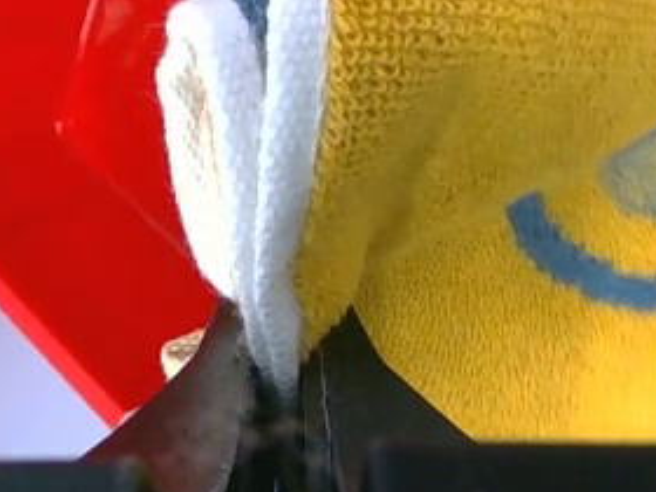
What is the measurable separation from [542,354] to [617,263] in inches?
0.86

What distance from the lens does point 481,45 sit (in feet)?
0.380

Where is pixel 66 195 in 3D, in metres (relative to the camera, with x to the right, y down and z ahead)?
(-0.110, -0.021, 0.385)

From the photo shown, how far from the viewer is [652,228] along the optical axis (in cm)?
16.8

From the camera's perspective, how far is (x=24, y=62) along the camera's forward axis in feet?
1.227

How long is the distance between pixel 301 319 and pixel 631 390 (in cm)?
8.6

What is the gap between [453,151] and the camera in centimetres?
12.9

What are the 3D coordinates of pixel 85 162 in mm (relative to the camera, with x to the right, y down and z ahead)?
(-107, -37, 401)

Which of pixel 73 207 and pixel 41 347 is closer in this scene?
pixel 41 347

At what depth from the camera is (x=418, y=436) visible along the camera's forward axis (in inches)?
3.38

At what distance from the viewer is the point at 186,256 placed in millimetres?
384

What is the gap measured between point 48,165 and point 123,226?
4.5 cm

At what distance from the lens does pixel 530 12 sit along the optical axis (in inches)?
4.69

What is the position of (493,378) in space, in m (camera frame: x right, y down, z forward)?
(0.029, 0.023, 0.164)

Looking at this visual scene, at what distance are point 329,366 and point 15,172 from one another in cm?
31.0

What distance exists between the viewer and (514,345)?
0.165m

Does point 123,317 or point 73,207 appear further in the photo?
point 73,207

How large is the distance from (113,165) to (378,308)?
10.64 inches

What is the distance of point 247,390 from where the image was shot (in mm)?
99

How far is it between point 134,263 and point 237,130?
276mm
